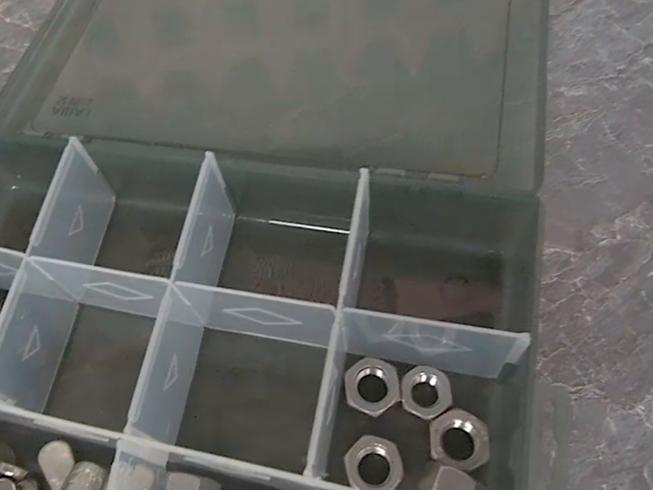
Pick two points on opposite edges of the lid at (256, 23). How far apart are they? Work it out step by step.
Physical size ≈ 30.4 cm
Opposite edges: (58, 1), (543, 55)
Size in pixels = √((543 - 58)² + (55 - 1)²) = 488 px
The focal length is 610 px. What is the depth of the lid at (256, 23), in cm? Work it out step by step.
Distance from the camera = focal length × physical size / size in pixels = 610 × 30.4 / 488 = 38.0 cm
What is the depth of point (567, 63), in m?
0.338
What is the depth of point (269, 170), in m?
0.289
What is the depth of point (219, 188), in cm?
29.8
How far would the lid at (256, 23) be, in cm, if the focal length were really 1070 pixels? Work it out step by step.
Distance from the camera = focal length × physical size / size in pixels = 1070 × 30.4 / 488 = 66.7 cm
